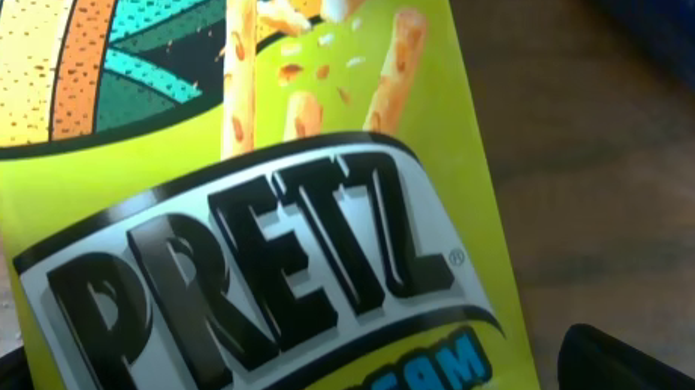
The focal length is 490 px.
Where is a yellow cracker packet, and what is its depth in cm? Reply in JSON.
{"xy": [245, 197], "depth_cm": 7.3}
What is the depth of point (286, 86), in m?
0.07
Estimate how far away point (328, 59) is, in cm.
7.5
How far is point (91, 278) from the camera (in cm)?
7.2
